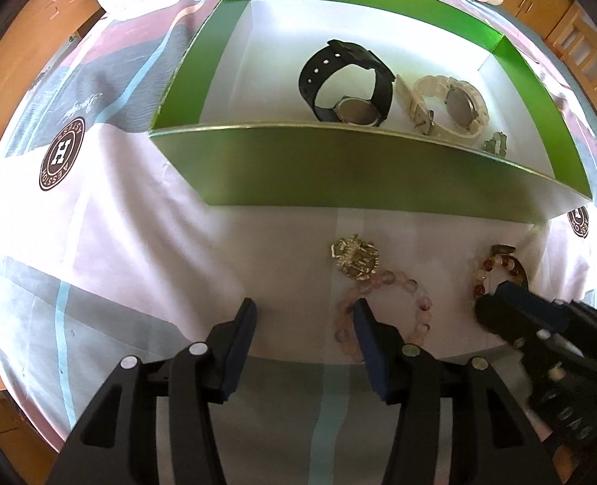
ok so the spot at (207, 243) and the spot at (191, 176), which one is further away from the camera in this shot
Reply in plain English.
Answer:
Comparing how far the spot at (207, 243) and the spot at (191, 176) are from the camera, the farther is the spot at (207, 243).
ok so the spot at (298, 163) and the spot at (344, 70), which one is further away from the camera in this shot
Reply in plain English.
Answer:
Comparing how far the spot at (298, 163) and the spot at (344, 70) are from the camera, the farther is the spot at (344, 70).
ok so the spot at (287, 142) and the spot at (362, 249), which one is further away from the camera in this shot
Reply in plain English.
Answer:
Comparing how far the spot at (287, 142) and the spot at (362, 249) are from the camera, the farther is the spot at (362, 249).
